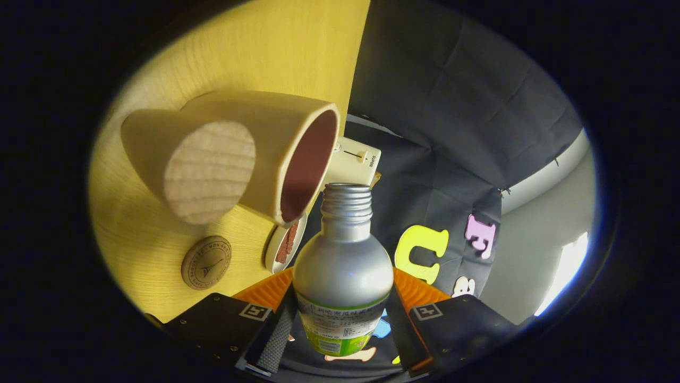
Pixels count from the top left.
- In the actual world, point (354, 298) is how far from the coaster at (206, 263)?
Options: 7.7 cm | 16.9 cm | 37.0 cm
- 16.9 cm
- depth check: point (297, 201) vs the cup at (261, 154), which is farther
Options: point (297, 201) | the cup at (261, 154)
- point (297, 201)
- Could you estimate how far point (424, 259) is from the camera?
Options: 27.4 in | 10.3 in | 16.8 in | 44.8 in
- 27.4 in
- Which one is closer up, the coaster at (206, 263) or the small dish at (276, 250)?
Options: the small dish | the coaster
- the coaster
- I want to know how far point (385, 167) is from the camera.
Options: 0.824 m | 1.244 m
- 0.824 m
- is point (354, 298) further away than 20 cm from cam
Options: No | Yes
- No
